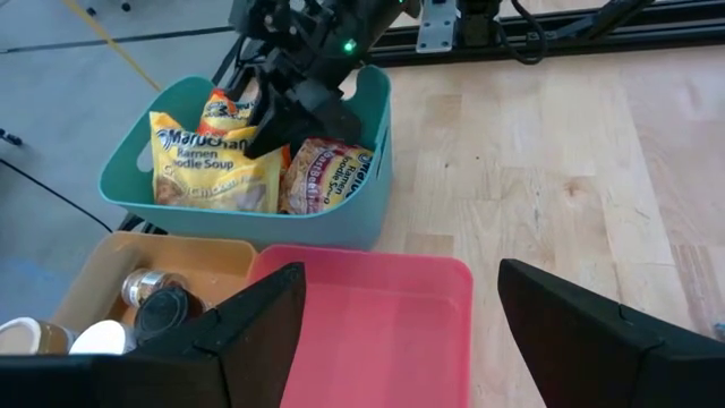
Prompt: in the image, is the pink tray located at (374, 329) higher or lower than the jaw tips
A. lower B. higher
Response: A.

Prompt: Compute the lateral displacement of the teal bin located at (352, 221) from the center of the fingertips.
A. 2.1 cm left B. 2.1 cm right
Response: A.

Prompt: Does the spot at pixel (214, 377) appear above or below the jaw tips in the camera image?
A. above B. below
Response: B.

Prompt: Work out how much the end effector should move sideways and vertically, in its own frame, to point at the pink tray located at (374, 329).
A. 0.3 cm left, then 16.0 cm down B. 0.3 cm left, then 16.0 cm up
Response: A.

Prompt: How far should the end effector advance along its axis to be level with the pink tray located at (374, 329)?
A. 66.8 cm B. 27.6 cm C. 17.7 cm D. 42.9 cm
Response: C.

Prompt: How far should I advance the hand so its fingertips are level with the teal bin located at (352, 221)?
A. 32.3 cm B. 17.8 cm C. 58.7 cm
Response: B.

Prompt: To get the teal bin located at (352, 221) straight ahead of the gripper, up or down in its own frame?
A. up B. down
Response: B.

